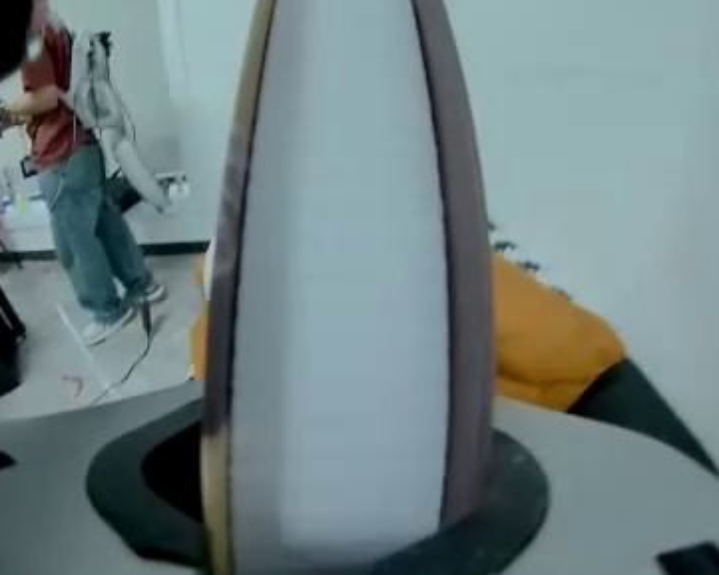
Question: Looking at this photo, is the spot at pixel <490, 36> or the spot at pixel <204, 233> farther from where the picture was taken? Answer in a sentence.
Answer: Between the spot at pixel <490, 36> and the spot at pixel <204, 233>, the one lying at greater depth is the spot at pixel <204, 233>.

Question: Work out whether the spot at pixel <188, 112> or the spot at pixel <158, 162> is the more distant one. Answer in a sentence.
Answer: Checking the spot at pixel <188, 112> against the spot at pixel <158, 162>, the farther from the camera turns out to be the spot at pixel <158, 162>.

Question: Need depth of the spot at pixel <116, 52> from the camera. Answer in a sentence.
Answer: The range from the camera to the spot at pixel <116, 52> is 1035 mm.

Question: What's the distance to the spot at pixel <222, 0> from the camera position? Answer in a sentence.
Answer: The photo places the spot at pixel <222, 0> at a depth of 908 mm.

